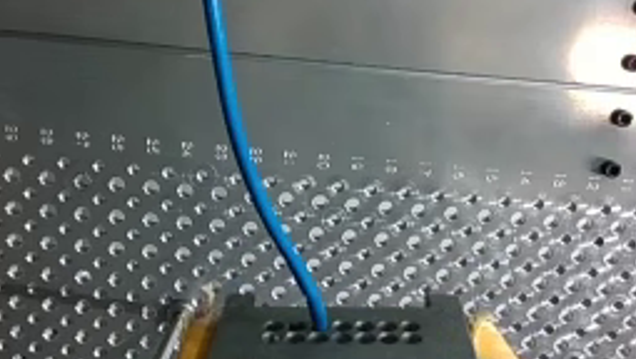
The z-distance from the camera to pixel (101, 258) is 456 millimetres.
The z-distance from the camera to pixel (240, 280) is 459 millimetres.
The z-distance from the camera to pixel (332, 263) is 456 millimetres.
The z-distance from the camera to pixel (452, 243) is 456 millimetres.
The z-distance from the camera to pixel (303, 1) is 421 millimetres.
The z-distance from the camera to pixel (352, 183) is 445 millimetres.
